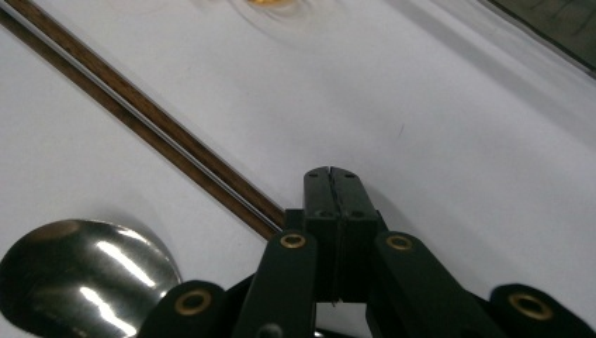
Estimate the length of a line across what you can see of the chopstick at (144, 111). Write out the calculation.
Physical size ≈ 1.4 cm
Edge pixels: (130, 129), (153, 102)
Apparent size = sqrt((153 - 130)^2 + (129 - 102)^2) = 35 px
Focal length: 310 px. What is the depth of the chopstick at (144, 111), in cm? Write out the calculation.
Distance from the camera = focal length * physical size / apparent size = 310 * 1.4 / 35 = 12.4 cm
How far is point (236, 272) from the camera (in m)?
0.105
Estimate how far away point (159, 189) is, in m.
0.116
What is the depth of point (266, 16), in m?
0.139
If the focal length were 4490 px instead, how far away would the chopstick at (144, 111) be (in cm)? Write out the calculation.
Distance from the camera = focal length * physical size / apparent size = 4490 * 1.4 / 35 = 179.6 cm
